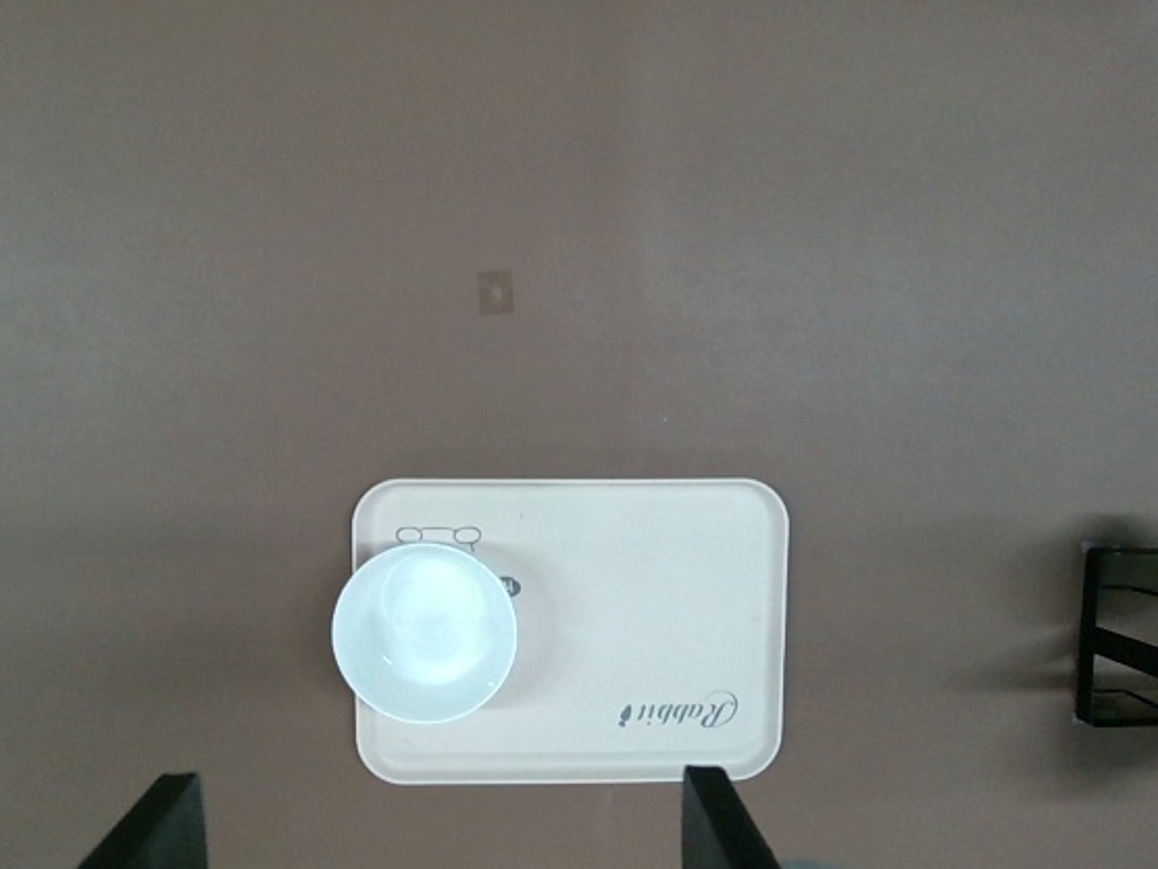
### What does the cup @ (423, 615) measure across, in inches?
4.7

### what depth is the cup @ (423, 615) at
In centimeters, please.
55.8

